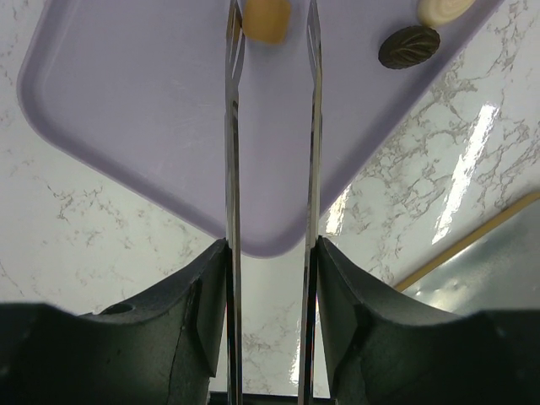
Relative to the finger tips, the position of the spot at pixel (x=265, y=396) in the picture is lower.
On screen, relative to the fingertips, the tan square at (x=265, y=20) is higher.
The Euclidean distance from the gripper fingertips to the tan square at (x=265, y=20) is 136 mm.
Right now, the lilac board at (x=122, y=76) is 160 mm from the gripper tips.
